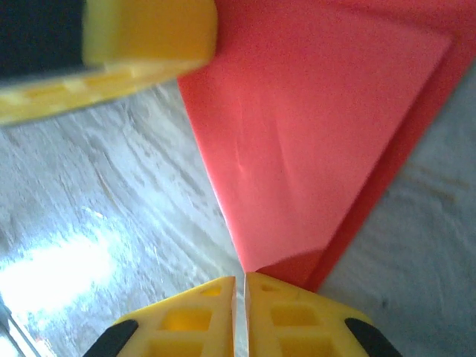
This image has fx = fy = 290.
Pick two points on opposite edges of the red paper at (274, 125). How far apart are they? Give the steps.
Physical size ≈ 6.5 cm
Edge pixels: (182, 93), (397, 169)
Size in the image = √((397 - 182)² + (169 - 93)²) = 228 px
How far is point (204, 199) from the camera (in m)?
0.098
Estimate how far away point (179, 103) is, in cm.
9.4
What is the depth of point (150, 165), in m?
0.109
